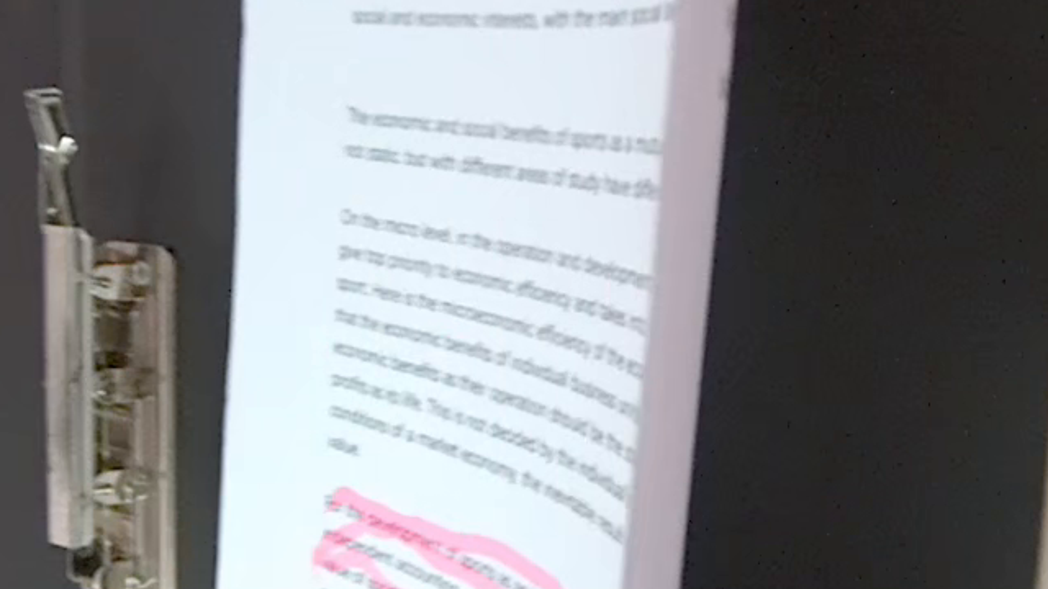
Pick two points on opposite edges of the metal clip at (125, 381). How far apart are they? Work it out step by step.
True size ≈ 2.9 cm
Endpoints: (45, 385), (174, 379)
Size in the image = √((174 − 45)² + (385 − 379)²) = 129 px
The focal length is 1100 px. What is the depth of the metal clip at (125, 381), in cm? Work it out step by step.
Distance from the camera = focal length × true size ÷ size in the image = 1100 × 2.9 ÷ 129 = 24.7 cm
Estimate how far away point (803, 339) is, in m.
0.172
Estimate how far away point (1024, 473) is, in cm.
15.4
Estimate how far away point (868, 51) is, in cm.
16.2
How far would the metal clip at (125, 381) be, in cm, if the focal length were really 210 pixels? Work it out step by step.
Distance from the camera = focal length × true size ÷ size in the image = 210 × 2.9 ÷ 129 = 4.7 cm
